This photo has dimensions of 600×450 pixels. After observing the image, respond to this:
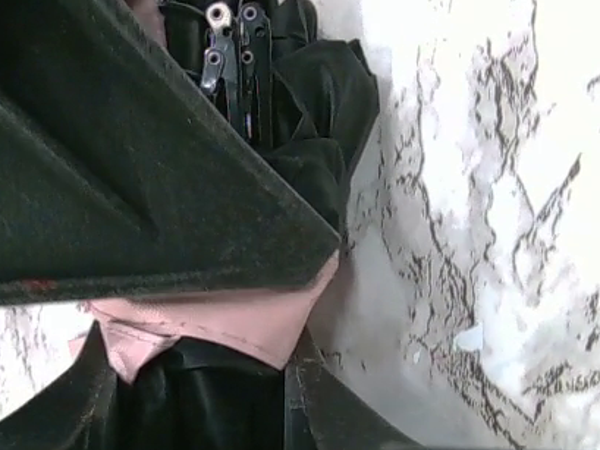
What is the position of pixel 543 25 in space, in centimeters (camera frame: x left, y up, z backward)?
(-5.4, 4.5, -13.8)

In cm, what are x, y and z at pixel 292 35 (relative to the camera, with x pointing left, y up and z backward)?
(0.2, 4.6, -14.3)

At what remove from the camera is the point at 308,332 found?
14.9 cm

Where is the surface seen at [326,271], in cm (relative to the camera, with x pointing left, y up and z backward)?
(-0.5, -1.0, -11.7)

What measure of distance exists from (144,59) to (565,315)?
0.104 meters

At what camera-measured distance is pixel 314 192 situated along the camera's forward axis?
0.398 feet

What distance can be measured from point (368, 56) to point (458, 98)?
0.087 ft

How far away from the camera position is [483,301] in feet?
0.455

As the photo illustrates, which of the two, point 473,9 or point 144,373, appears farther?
point 473,9

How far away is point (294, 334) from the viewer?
4.73 inches

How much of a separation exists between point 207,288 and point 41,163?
34 millimetres

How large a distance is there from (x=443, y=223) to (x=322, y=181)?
0.125 feet

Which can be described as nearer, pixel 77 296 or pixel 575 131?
pixel 77 296

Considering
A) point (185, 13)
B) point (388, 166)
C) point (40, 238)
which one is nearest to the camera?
point (40, 238)

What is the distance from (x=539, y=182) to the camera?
136 millimetres

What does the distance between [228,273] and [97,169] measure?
2.8 cm

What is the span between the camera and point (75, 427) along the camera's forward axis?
80 mm

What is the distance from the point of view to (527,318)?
0.441 feet

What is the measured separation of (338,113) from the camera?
13.4 centimetres

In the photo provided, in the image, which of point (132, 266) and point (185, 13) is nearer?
point (132, 266)

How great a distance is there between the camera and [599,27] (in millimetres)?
133

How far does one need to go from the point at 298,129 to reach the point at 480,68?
0.047 metres

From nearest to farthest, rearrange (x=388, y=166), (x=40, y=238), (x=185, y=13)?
(x=40, y=238) → (x=185, y=13) → (x=388, y=166)
